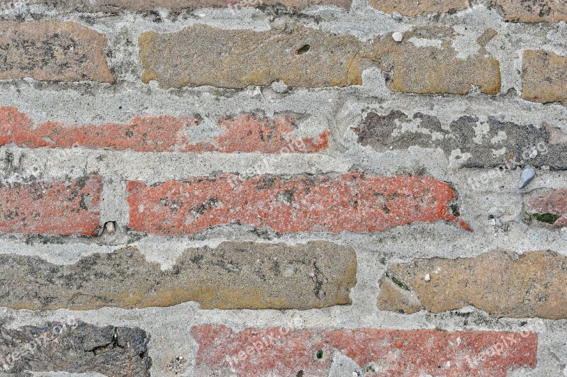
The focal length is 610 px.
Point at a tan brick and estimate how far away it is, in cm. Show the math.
Position in the image: (315, 59)
Opposite edges: (142, 53), (497, 64)
Span in the image = √((497 - 142)² + (64 - 53)²) = 355 px
Physical span ≈ 23.1 cm
Depth = focal length · physical span / span in the image = 610 · 23.1 / 355 = 39.7 cm
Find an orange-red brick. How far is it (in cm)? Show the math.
Position in the image: (289, 202)
Opposite edges: (130, 205), (456, 196)
Span in the image = √((456 - 130)² + (205 - 196)²) = 326 px
Physical span ≈ 21.2 cm
Depth = focal length · physical span / span in the image = 610 · 21.2 / 326 = 39.7 cm
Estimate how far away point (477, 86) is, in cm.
39.9
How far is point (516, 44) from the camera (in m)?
0.399
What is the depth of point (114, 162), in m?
0.399
